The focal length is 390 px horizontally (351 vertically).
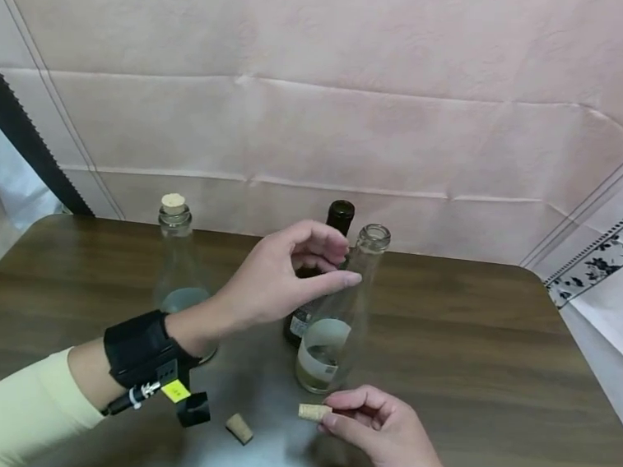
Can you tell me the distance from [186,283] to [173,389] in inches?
6.20

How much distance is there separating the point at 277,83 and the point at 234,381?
1.484 ft

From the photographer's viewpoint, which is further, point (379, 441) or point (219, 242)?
point (219, 242)

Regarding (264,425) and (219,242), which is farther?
(219,242)

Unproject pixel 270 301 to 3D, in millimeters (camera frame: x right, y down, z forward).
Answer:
(-36, 66, 344)

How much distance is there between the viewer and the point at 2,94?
484 millimetres

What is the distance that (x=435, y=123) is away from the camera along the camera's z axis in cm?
54.8

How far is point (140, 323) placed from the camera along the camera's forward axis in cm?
33.8

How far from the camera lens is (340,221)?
1.428 ft

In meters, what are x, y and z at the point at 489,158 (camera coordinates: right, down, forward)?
(0.268, -0.126, 0.603)

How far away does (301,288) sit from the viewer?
1.159 ft

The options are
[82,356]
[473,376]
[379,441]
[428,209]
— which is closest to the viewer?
[82,356]

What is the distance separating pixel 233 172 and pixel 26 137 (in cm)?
30.6

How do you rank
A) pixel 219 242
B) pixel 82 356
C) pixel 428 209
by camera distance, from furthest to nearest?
pixel 219 242
pixel 428 209
pixel 82 356

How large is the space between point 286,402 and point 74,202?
0.549 metres

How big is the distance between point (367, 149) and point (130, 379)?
44.7cm

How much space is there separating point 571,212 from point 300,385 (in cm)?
53.4

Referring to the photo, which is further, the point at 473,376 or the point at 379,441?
the point at 473,376

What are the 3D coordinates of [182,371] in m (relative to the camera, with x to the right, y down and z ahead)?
(-0.114, 0.135, 0.342)

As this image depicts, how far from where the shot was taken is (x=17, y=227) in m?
0.681

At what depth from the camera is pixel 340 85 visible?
50.2cm

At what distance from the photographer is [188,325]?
33.3cm

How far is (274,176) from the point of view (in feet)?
2.081
